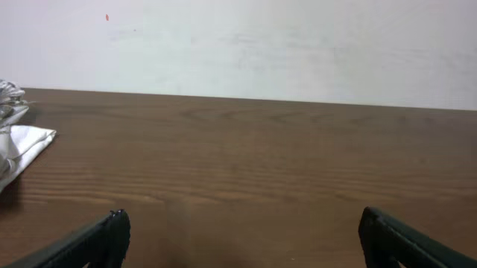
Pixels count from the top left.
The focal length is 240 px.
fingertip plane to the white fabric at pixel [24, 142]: 25 centimetres
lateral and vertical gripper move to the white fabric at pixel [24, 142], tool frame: Left: 33 centimetres, down: 10 centimetres
